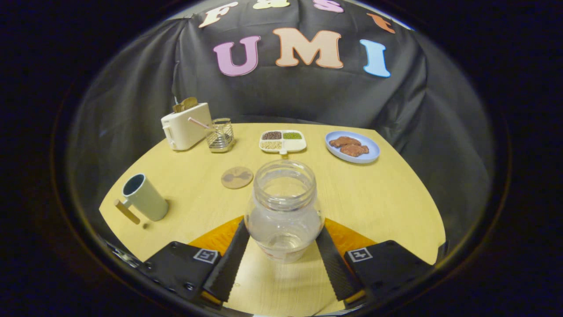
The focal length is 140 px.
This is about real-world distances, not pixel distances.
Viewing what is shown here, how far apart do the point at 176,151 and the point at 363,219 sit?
0.71 metres

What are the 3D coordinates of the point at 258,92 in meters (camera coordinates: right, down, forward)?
(-0.147, -0.462, 0.708)

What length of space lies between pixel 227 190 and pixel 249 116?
25.98 inches

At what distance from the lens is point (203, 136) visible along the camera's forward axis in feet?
1.89

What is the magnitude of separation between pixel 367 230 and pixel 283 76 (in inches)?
31.18

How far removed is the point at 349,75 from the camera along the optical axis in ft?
1.74

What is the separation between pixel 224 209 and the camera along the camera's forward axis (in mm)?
272

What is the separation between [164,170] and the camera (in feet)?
1.26

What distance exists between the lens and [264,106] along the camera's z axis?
2.508 feet

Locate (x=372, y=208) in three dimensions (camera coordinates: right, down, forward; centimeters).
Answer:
(19.0, 10.9, 25.7)

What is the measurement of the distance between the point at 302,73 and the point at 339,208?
0.70 meters

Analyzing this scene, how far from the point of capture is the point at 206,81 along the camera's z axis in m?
0.70

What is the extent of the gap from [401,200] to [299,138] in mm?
383

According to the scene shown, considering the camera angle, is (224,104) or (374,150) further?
(224,104)

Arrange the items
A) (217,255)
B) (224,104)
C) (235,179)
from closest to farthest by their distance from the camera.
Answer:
(217,255)
(235,179)
(224,104)

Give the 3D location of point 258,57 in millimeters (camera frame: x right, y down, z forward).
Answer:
(-140, -651, 553)

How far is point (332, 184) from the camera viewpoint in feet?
1.07

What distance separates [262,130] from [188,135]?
1.029 ft

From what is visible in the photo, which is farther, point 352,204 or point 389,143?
point 389,143

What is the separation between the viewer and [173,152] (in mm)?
486

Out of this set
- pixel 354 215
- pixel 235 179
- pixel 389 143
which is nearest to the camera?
pixel 354 215

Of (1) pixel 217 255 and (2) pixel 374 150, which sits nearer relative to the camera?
(1) pixel 217 255

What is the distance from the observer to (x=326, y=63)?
0.52m
